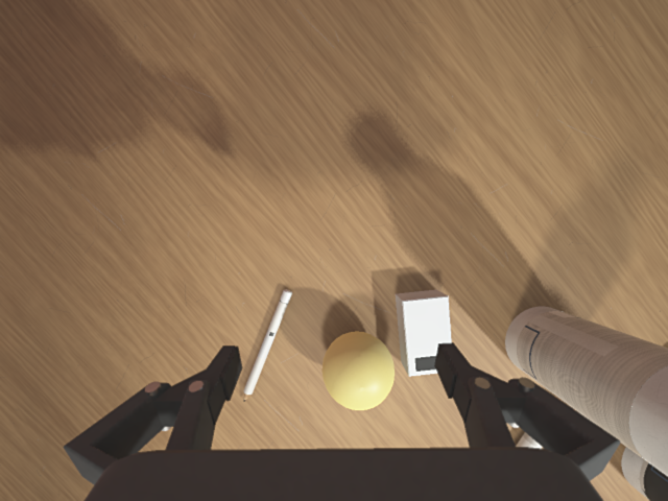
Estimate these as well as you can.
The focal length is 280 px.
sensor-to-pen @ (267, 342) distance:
0.237 m
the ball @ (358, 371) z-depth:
0.192 m
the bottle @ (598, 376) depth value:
0.165 m
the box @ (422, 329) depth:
0.221 m
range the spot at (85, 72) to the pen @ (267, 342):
0.269 m
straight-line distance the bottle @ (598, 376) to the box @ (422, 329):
0.105 m
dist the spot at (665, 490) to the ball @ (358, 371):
0.280 m
